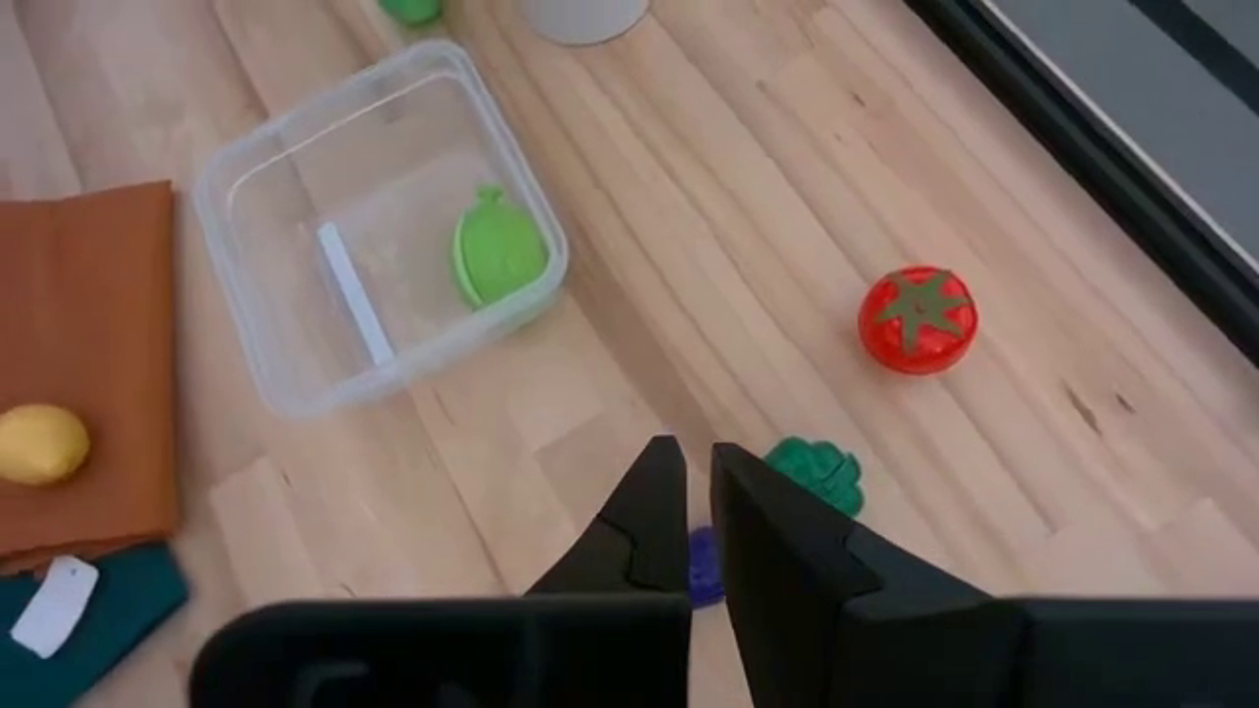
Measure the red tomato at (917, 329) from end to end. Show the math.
Physical size: about 5.2 cm
Endpoints: (917, 266), (917, 372)
Apparent size = 372 - 266 = 106 px
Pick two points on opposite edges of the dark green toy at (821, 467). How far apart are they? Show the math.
Physical size: about 4.1 cm
Endpoints: (782, 442), (860, 492)
Apparent size = sqrt((860 - 782)^2 + (492 - 442)^2) = 93 px
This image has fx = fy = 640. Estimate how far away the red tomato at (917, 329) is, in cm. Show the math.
Distance = focal length * physical size / apparent size = 640 * 5.2 / 106 = 31.4 cm
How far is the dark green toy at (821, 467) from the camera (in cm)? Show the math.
Distance = focal length * physical size / apparent size = 640 * 4.1 / 93 = 28.2 cm
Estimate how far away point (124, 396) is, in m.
0.373
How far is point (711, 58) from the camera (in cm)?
40.8
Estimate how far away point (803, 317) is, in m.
0.357
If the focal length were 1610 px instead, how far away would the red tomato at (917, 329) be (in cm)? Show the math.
Distance = focal length * physical size / apparent size = 1610 * 5.2 / 106 = 79.0 cm
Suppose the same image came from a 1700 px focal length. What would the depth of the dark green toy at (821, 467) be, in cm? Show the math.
Distance = focal length * physical size / apparent size = 1700 * 4.1 / 93 = 74.9 cm
